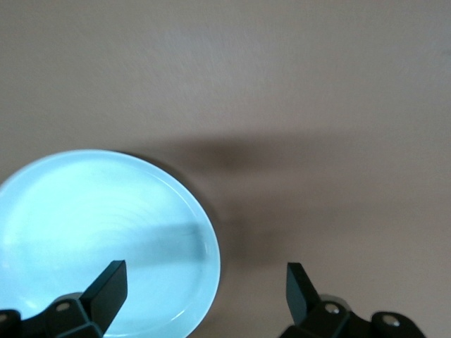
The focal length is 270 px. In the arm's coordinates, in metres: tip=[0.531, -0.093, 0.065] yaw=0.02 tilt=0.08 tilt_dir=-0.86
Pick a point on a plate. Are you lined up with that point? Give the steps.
Plate: at (80, 210)
Spot straight below the gripper: (209, 231)
Offset right in the image ≈ -0.104 m
Offset up in the image ≈ 0.018 m
Image right, in the arm's axes = (cos(yaw), sin(yaw)) = (cos(0.02), sin(0.02)) = (1.000, 0.020)
Image up, in the arm's axes = (-sin(yaw), cos(yaw)) = (-0.020, 1.000)
Move = offset right × image right + offset up × image up = -0.104 × (1.000, 0.020) + 0.018 × (-0.020, 1.000) = (-0.104, 0.016) m
Target = tip + move = (0.531, -0.093) + (-0.104, 0.016) = (0.427, -0.077) m
Distance to move = √((-0.104)² + 0.016²) = 0.105 m
Lined up (within 0.02 m)? 0.105 ≥ 0.02, so no
